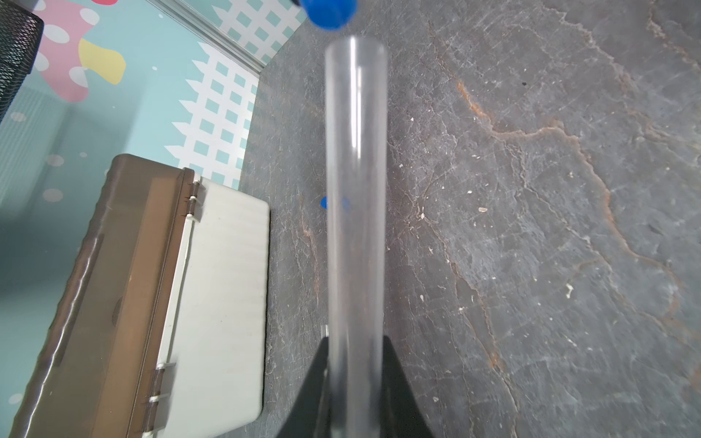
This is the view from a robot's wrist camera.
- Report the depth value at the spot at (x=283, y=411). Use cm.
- 30.3 centimetres
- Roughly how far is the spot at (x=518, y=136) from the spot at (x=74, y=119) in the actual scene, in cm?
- 71.4 centimetres
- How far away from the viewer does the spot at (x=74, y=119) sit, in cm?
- 45.7 centimetres
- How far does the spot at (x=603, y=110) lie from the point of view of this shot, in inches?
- 6.6 inches
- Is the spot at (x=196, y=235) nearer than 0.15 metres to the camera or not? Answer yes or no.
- no
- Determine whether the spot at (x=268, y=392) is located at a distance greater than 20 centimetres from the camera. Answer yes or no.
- yes
